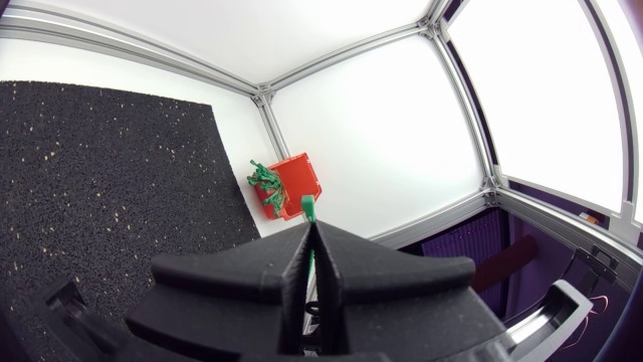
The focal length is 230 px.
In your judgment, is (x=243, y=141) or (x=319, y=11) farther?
(x=243, y=141)

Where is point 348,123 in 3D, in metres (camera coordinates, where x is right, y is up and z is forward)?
(0.134, 0.152, 0.831)

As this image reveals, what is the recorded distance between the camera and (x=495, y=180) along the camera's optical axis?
0.680 m

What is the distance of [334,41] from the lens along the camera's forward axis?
71.0 cm

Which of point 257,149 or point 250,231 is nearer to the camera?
point 250,231

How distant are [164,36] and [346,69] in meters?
0.644

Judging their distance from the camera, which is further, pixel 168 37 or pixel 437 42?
pixel 437 42

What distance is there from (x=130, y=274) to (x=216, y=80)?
0.541m

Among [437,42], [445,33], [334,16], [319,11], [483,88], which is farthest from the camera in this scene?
[437,42]

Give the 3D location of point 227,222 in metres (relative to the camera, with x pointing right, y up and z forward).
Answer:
(-0.167, -0.116, 0.419)

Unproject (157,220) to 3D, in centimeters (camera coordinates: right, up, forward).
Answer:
(-22.0, -8.1, 26.3)

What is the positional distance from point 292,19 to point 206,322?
24.55 inches

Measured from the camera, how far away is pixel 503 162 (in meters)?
0.614

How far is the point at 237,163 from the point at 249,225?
0.556 feet

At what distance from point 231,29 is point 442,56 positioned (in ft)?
2.487

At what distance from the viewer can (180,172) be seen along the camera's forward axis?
0.347m

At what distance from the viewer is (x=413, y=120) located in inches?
30.68

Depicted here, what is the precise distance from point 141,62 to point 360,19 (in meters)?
0.621

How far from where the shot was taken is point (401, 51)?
75.6cm

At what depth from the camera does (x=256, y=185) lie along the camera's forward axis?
0.601 meters

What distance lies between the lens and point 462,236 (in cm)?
219.7

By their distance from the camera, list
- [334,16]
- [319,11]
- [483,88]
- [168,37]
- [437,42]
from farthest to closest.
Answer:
[437,42] > [483,88] > [334,16] > [319,11] > [168,37]

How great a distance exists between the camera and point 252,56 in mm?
613
